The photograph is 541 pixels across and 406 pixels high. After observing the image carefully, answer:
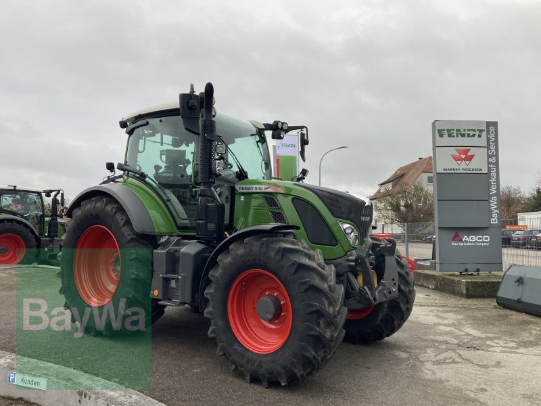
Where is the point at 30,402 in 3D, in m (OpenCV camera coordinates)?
(-1.75, 1.45, 3.23)

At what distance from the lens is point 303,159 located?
217 inches

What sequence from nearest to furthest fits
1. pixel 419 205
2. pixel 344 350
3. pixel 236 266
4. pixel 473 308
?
pixel 236 266
pixel 344 350
pixel 473 308
pixel 419 205

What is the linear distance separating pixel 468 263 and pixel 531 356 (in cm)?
487

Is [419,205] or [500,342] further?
[419,205]

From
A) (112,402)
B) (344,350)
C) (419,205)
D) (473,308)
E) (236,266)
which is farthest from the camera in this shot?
(419,205)

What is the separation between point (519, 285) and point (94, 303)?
242 inches

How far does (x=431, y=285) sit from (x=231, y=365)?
6774 mm

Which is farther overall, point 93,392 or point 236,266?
point 236,266

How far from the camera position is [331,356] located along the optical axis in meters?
3.37

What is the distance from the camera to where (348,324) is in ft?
16.1

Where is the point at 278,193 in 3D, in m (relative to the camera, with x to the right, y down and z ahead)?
(0.07, -0.09, 4.17)

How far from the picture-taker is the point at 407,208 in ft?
138

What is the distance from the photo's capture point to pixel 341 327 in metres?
3.36

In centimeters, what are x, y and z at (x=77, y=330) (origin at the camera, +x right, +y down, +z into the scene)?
(-217, 143, 496)

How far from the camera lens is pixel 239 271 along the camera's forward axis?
3.69 meters

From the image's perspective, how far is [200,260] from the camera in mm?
4176

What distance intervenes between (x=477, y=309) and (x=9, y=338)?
21.4 feet

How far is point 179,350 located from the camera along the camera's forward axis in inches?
172

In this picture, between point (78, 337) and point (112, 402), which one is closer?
point (112, 402)

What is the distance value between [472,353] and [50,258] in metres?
11.7

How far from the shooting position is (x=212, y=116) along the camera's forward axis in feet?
14.3

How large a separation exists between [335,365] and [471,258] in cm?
627
